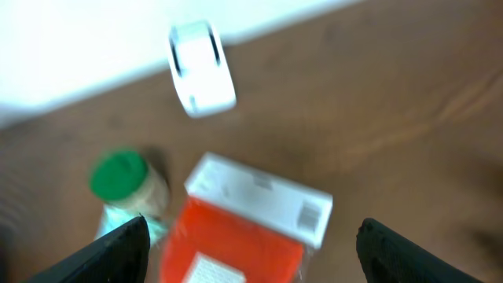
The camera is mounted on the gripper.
Across, is the barcode at (308, 219) bigger than 0.011 metres?
Yes.
